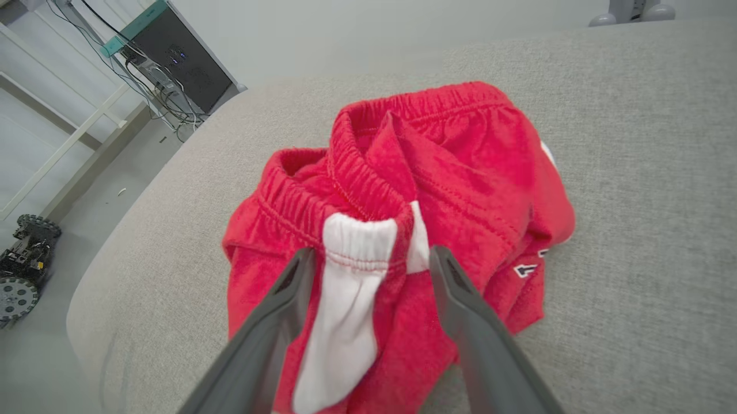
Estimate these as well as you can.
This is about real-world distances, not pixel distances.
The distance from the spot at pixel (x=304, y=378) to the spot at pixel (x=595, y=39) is 32.2 centimetres.
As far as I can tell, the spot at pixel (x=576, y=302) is 12.4 centimetres from the camera.
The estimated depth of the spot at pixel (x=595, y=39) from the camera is 22.4 centimetres.
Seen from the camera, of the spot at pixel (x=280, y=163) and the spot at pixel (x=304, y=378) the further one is the spot at pixel (x=280, y=163).
